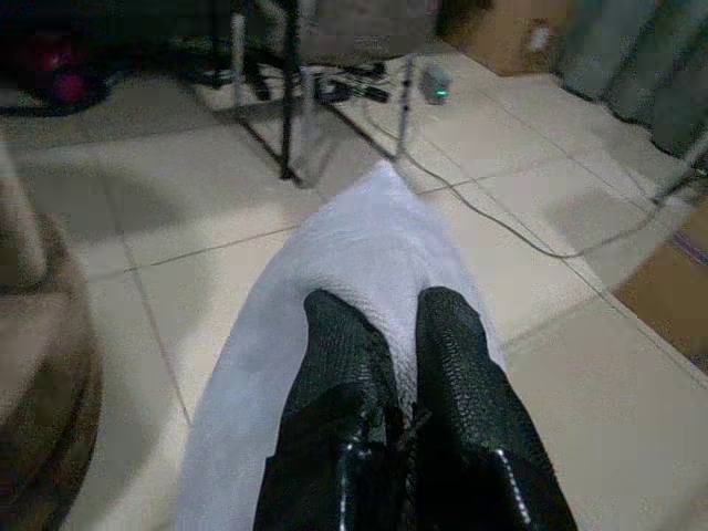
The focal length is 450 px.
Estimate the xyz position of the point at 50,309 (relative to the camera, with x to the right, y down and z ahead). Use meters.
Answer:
(-0.365, 0.059, 0.541)

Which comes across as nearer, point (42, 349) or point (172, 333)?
point (42, 349)

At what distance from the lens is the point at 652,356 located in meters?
1.03

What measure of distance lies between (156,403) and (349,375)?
860mm

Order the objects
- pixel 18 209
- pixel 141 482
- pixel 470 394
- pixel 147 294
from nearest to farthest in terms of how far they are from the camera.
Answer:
pixel 470 394, pixel 18 209, pixel 141 482, pixel 147 294

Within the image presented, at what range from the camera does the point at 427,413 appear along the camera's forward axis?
62 millimetres

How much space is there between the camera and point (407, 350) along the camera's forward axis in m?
0.07

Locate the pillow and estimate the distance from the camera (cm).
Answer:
[354, 250], 9.0 cm

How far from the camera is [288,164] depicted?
4.066 feet

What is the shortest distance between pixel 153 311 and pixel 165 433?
10.10 inches

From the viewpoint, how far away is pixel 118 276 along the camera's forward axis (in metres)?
0.97

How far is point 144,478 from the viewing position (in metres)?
0.73

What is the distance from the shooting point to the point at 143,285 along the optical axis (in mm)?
958

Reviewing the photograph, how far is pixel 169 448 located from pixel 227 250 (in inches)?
17.79

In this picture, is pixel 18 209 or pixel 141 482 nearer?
pixel 18 209

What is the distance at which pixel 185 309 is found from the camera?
3.078 ft

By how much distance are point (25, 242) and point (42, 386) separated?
17.1 centimetres

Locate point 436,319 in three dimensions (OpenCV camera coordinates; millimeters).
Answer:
(13, 9, 71)

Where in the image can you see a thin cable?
(517,233)
